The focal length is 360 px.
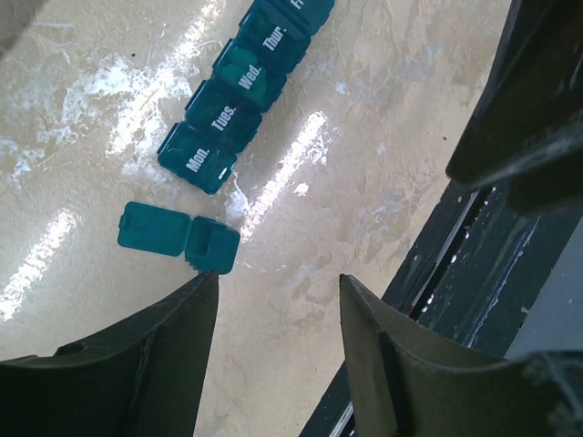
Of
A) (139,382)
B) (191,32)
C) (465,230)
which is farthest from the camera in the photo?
(465,230)

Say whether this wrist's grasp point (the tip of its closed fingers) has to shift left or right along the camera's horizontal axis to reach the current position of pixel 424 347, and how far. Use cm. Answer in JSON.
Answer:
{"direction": "right", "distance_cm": 3.5}

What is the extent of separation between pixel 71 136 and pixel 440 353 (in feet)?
0.71

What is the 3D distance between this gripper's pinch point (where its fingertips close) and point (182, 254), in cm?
10.3

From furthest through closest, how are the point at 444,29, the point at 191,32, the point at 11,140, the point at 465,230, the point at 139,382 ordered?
the point at 465,230 → the point at 444,29 → the point at 191,32 → the point at 11,140 → the point at 139,382

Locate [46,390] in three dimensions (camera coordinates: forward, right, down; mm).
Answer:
(45, -32, 22)

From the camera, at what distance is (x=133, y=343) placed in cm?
7.5

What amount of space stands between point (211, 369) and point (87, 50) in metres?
0.21

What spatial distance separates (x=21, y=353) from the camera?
0.670 feet

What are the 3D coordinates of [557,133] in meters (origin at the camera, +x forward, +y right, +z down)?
(0.080, 0.059, -0.020)

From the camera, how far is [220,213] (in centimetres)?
23.3

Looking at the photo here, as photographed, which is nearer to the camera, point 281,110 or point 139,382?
point 139,382

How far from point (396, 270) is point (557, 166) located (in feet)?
0.63

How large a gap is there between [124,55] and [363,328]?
20.1 centimetres

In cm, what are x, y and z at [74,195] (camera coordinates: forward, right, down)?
(20.3, -12.9, -1.5)

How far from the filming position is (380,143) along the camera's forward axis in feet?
0.88

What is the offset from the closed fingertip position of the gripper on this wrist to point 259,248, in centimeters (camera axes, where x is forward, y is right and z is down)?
(9.8, -1.8, -0.5)

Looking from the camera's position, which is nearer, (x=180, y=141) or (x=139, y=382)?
(x=139, y=382)

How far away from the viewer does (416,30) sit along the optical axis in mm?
265

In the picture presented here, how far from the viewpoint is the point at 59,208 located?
201 mm

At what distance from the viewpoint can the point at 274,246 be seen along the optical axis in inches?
9.82

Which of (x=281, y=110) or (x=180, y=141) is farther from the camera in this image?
(x=281, y=110)

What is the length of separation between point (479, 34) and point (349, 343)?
286 mm

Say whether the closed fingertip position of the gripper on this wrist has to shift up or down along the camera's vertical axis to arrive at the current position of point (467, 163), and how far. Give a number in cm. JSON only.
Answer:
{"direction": "up", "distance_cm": 4.1}

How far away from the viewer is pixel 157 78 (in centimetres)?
21.0

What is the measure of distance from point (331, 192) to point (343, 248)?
4.4 centimetres

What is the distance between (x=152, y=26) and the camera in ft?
0.67
